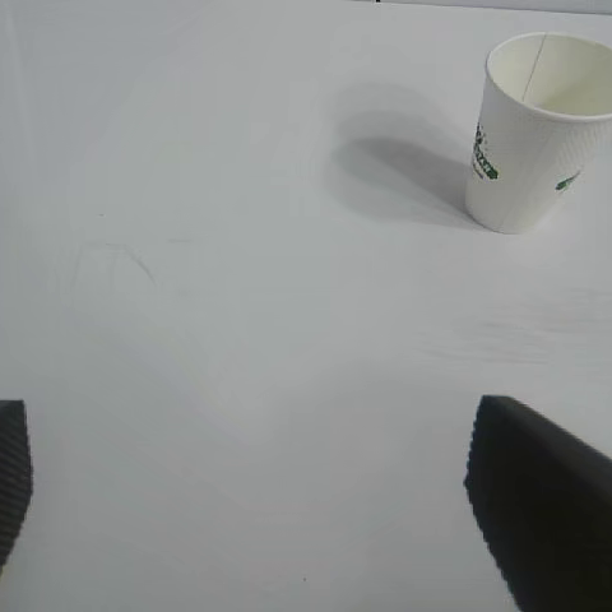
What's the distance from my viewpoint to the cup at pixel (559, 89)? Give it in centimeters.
The depth of the cup at pixel (559, 89) is 44.6 centimeters.
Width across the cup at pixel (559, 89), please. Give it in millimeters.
Width-wise, the cup at pixel (559, 89) comes in at 76 millimeters.
